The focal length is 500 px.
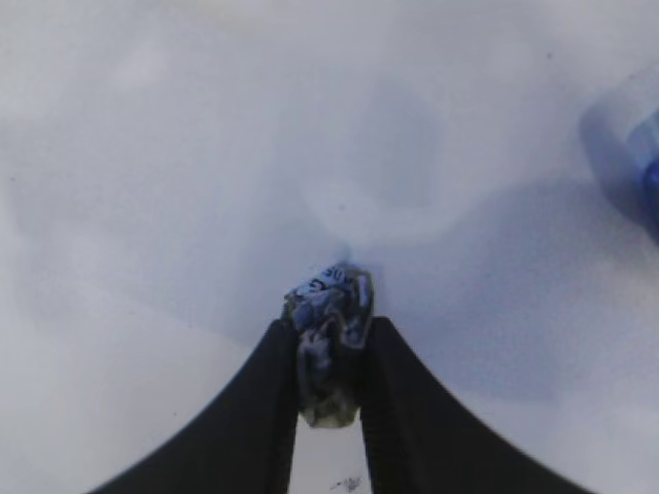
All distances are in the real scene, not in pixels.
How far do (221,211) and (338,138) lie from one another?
0.033 m

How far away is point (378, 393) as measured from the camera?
95 mm

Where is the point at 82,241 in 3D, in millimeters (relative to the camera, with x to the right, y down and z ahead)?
(-62, 3, 127)

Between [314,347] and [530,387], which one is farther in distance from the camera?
[530,387]

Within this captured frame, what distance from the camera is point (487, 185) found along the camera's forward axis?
11.2 cm

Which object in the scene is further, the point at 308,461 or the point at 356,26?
the point at 308,461

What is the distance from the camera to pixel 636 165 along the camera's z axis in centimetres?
10.7

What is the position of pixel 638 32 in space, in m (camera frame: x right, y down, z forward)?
(0.059, -0.038, 0.098)

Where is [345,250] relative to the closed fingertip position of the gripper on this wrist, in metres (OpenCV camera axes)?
(0.004, -0.020, 0.000)

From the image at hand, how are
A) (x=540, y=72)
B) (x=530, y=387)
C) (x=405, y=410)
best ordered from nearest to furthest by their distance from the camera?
(x=405, y=410) < (x=540, y=72) < (x=530, y=387)

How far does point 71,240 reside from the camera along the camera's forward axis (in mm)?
127

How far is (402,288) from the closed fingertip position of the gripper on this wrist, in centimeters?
2.1

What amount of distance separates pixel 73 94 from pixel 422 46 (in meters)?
0.077

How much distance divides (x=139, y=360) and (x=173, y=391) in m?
0.013

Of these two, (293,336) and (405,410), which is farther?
(293,336)

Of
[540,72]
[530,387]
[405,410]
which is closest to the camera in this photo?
[405,410]

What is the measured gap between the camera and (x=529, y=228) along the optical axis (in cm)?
11.5

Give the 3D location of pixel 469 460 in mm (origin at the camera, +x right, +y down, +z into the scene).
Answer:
(18, 30, 66)

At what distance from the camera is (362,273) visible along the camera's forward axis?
4.72 inches

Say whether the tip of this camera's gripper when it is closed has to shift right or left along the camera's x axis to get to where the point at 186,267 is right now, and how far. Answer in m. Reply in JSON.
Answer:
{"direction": "left", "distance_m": 0.035}

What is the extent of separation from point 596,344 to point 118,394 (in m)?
0.127

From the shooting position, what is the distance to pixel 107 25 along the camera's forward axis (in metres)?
0.107

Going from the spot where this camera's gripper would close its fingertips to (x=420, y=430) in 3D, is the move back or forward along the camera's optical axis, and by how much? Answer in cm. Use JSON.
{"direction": "back", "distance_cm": 4.8}

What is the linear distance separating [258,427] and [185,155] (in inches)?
2.59

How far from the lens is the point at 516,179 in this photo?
111 mm

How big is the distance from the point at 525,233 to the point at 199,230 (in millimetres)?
77

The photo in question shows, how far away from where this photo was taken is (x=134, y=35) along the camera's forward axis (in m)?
0.107
